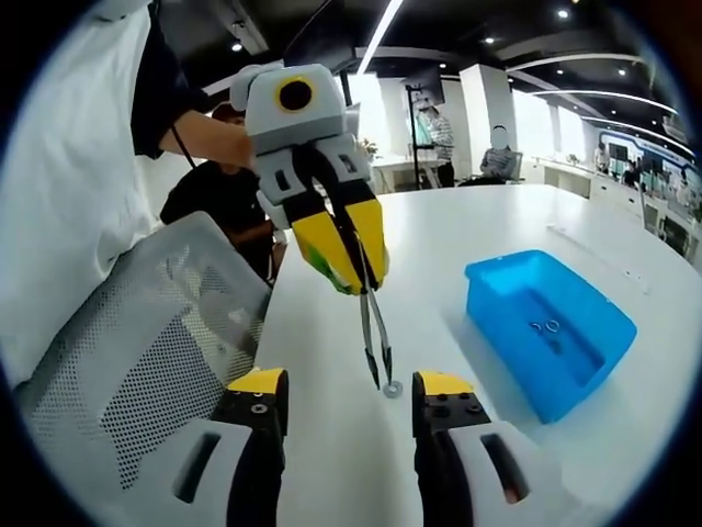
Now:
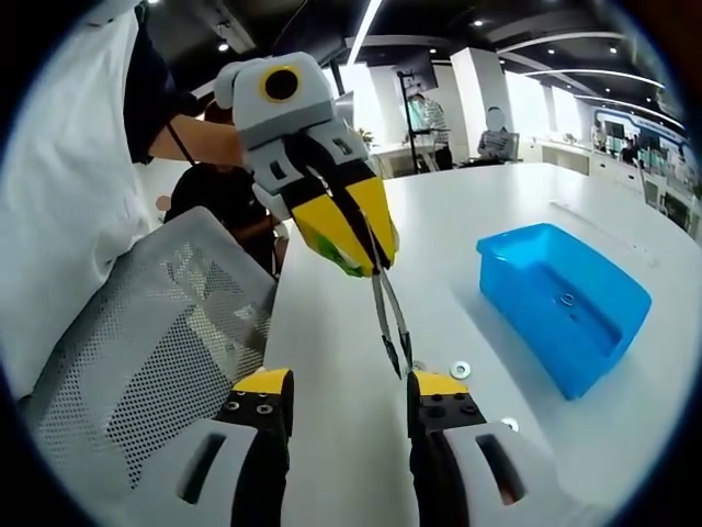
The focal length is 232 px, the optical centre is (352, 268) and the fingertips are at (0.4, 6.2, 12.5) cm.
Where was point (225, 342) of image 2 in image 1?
[218, 344]
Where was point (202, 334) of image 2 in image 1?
[196, 336]
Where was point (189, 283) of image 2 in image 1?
[186, 285]
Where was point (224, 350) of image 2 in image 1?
[216, 352]
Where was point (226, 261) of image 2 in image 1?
[222, 265]
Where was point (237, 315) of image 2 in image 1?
[230, 317]
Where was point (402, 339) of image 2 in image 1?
[383, 353]
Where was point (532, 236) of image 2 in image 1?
[522, 262]
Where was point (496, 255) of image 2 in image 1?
[484, 280]
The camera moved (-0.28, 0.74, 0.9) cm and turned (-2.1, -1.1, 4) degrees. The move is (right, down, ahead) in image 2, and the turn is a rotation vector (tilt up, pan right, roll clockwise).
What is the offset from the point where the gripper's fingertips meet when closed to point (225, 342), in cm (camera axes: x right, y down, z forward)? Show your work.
Same point in image 1: (218, 344)
Lens distortion: too large to triangulate
Depth ~ 20.6 cm
Right of the camera ~ -13.1 cm
Down from the camera ~ 7.6 cm
Offset = (right, down, depth) - fingertips = (-13.1, 7.6, 20.6) - (0.4, 6.2, 12.5) = (-13.5, 1.4, 8.1) cm
Would closing now pinch that exact spot? no
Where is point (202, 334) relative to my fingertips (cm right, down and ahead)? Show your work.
Same point in image 1: (196, 336)
Lens distortion: too large to triangulate
Depth ~ 19.1 cm
Right of the camera ~ -15.0 cm
Down from the camera ~ 6.6 cm
Offset = (right, down, depth) - fingertips = (-15.0, 6.6, 19.1) - (0.4, 6.2, 12.5) = (-15.4, 0.4, 6.6) cm
Would closing now pinch that exact spot? no
